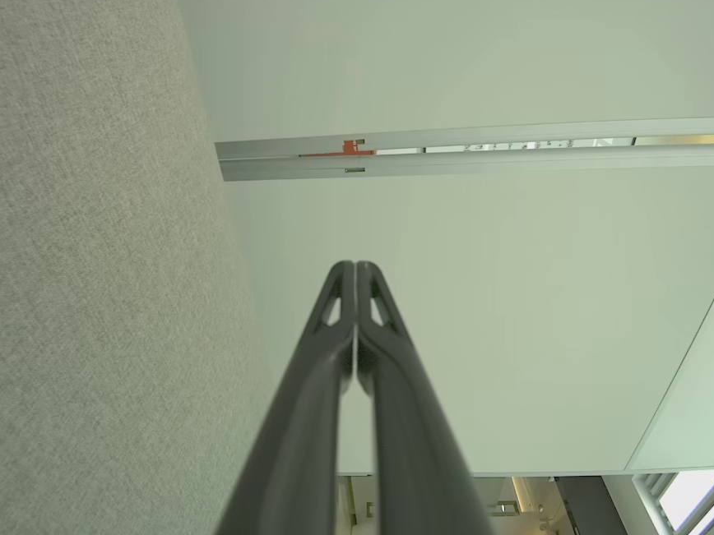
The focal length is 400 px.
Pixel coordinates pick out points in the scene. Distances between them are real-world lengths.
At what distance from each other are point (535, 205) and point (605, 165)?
0.431 feet

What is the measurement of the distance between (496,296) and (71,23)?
0.824m

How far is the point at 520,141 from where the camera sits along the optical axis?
26.54 inches

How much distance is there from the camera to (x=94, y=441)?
200mm

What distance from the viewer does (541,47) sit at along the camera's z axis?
1.948ft

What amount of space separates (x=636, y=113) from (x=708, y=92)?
114mm

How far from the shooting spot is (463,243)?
2.584ft

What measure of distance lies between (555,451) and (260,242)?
100.1 centimetres

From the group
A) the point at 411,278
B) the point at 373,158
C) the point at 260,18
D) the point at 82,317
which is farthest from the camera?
the point at 411,278

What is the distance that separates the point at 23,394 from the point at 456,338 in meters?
0.853

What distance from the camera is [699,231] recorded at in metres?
0.778

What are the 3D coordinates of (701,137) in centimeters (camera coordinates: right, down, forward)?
(59.1, -22.3, 67.7)

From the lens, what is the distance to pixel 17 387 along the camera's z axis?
157 millimetres

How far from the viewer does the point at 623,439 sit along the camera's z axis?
1115mm

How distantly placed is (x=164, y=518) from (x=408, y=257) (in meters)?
0.618

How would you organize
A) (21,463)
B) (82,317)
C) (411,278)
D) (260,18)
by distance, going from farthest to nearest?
(411,278), (260,18), (82,317), (21,463)

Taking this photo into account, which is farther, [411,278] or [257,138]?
[411,278]

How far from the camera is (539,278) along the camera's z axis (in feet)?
2.739

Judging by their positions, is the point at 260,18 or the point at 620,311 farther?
the point at 620,311

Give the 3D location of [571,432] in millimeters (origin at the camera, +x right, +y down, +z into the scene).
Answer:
(574, 442, 1099)

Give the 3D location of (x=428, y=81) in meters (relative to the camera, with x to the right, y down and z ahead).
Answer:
(0.113, -0.296, 0.622)

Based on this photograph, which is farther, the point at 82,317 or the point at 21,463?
the point at 82,317

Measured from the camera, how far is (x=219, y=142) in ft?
2.239
